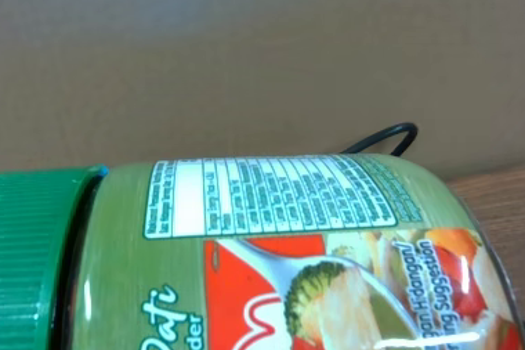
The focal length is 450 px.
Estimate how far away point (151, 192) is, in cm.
7.6
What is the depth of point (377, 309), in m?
0.060
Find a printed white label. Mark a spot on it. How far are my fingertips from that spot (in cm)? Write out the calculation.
Where the fingertips would meet: pixel (221, 295), depth ≈ 9.5 cm
Printed white label: pixel (217, 197), depth ≈ 7.5 cm
Forward = object depth − fingertip depth = 7.5 − 9.5 = -2.0 cm
Right of the fingertips ≈ 0.0 cm
Down from the fingertips ≈ -2.4 cm
Total distance = √(forward² + right² + down²) = √((-2.0)² + 0.0² + (-2.4)²) = 3.1 cm
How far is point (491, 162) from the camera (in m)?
0.303
